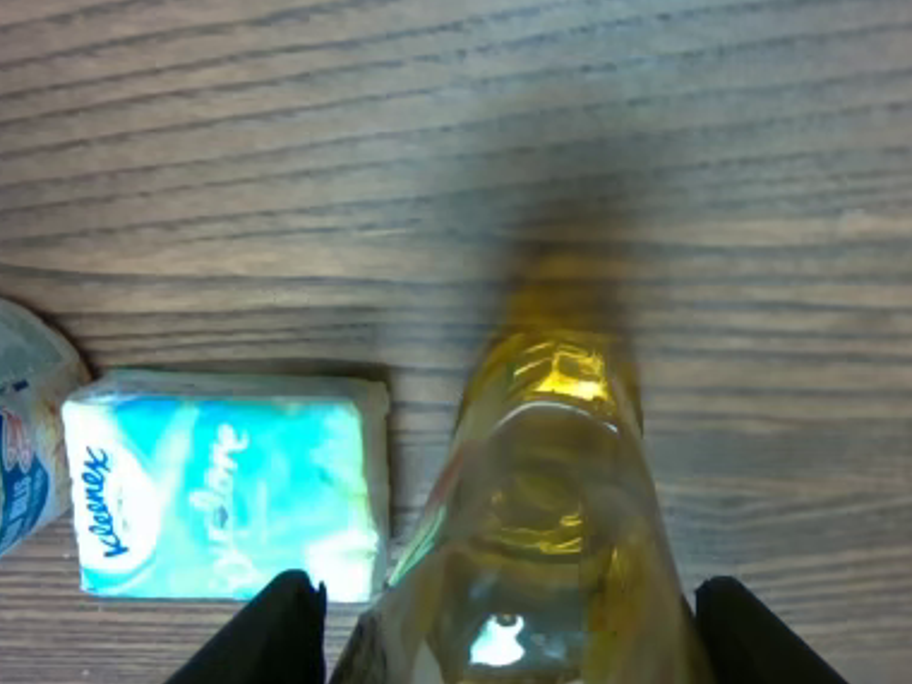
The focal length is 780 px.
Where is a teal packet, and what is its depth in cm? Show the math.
Location: (229, 464)
Opposite edges: (74, 482), (388, 489)
Span in pixels = √((388 − 74)² + (489 − 482)²) = 314 px
Real span ≈ 7.5 cm
Depth = focal length × real span ÷ span in pixels = 780 × 7.5 ÷ 314 = 18.6 cm
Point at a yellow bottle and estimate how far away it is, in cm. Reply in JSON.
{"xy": [522, 661], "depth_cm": 8.6}
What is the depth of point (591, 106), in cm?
18.6
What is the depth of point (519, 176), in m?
0.190
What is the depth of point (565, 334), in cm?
19.8
